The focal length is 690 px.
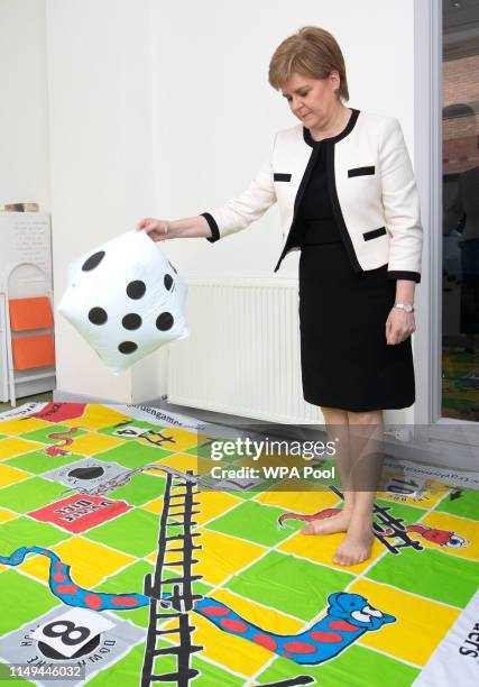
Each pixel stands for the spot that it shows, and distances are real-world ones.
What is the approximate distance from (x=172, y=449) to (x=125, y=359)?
1080 millimetres

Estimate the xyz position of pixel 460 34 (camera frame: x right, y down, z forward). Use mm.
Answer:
(764, -1068, 2377)

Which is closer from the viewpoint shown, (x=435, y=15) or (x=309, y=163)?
(x=309, y=163)

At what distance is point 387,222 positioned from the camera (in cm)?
170

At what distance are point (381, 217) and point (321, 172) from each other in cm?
19

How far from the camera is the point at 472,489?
2.30m

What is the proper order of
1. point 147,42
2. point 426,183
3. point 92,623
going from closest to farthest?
1. point 92,623
2. point 426,183
3. point 147,42

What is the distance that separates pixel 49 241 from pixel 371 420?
2.57 metres

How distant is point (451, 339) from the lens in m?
2.56

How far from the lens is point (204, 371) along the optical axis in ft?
10.1

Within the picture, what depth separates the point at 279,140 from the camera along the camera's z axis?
1813 millimetres

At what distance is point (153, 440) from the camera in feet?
9.58

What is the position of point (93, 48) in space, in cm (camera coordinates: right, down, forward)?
(-70, -142, 331)

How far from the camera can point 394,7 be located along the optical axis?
2.45 meters

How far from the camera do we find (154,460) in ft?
8.74

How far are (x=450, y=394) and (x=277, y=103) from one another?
1359mm

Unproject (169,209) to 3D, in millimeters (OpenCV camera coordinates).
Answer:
(-331, -638, 3273)

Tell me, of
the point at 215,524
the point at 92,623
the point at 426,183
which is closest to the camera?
the point at 92,623

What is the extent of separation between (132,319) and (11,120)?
8.81 feet

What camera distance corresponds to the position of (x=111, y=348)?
174 centimetres

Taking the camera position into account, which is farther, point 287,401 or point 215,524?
point 287,401

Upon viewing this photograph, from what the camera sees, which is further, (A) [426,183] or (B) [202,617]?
(A) [426,183]

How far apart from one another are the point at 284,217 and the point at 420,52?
1.05m
